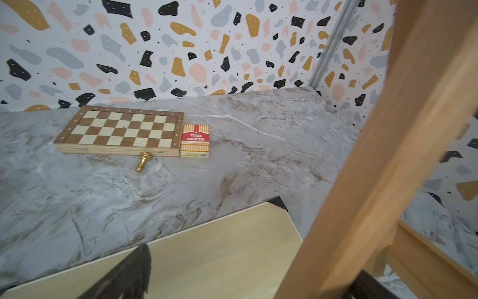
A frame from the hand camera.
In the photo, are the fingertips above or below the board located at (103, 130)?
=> Below.
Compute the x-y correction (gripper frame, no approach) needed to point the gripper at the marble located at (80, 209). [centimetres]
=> Left 26.7 cm, then down 11.7 cm.
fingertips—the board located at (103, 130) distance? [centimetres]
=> 40.1 cm.
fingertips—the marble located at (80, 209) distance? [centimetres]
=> 33.1 cm.
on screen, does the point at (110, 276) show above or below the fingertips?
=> Below.
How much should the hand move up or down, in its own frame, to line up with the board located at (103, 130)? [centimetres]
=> Down 2.8 cm.
